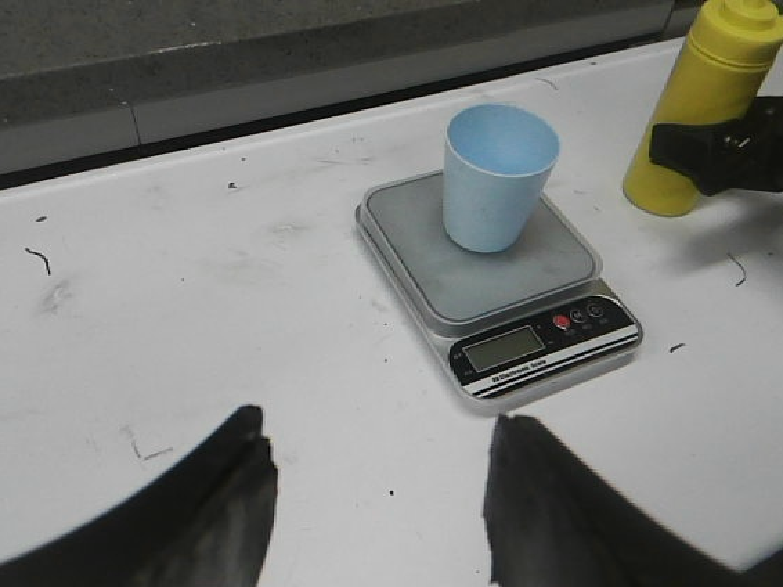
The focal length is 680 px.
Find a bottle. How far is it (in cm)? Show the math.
Location: (736, 35)
Edges: (669, 76), (741, 114)
Apparent span = sqrt((741 - 669)^2 + (114 - 76)^2) = 81 px
Real span ≈ 6.0 cm
Depth = focal length * real span / apparent span = 680 * 6.0 / 81 = 50.4 cm
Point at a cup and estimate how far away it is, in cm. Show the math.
Location: (500, 158)
Edges: (492, 250), (506, 105)
Apparent span = sqrt((506 - 492)^2 + (250 - 105)^2) = 146 px
Real span ≈ 9.9 cm
Depth = focal length * real span / apparent span = 680 * 9.9 / 146 = 46.1 cm
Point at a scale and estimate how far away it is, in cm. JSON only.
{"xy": [522, 321], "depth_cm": 47.2}
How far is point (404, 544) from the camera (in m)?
0.387
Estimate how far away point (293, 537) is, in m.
0.385
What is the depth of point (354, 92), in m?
0.644
